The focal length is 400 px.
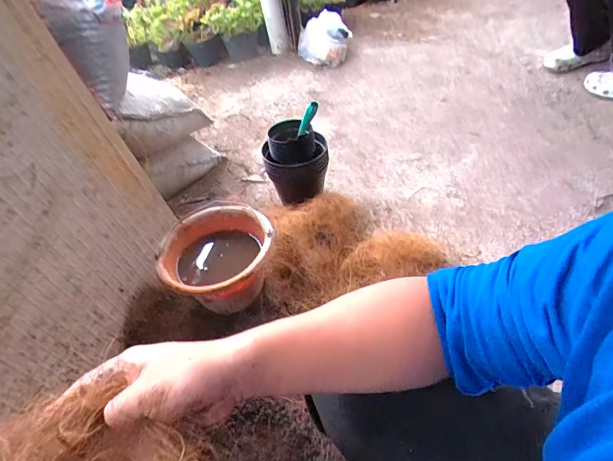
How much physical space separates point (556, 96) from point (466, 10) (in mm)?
1155

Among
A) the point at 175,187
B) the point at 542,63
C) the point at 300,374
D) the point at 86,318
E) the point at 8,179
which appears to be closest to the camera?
the point at 300,374

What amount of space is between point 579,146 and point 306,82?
3.413 ft

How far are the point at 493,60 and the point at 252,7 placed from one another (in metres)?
1.15

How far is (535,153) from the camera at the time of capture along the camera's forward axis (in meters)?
1.14

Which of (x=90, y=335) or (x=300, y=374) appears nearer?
(x=300, y=374)

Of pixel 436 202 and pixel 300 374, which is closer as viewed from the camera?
pixel 300 374

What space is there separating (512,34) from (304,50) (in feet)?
2.97

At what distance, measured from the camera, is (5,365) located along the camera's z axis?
648 millimetres

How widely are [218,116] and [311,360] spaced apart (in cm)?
140.7

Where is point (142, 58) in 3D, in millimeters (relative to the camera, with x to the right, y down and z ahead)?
(-797, -834, 1959)

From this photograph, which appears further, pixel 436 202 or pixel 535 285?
pixel 436 202

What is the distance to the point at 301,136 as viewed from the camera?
3.286 ft

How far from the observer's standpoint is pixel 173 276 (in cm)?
85.1

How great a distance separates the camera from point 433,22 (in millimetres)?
2106

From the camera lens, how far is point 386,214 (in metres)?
1.06

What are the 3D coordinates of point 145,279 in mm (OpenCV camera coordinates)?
(-379, 116, 954)

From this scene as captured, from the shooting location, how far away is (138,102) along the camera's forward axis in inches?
42.30

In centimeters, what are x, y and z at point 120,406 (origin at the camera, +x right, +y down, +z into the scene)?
(-12.4, 11.7, 26.9)

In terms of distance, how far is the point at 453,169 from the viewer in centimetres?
116.1

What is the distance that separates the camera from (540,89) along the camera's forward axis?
1.38 meters

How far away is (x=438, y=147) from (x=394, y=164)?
0.500ft

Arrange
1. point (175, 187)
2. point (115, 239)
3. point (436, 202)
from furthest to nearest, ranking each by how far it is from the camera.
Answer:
point (175, 187) → point (436, 202) → point (115, 239)
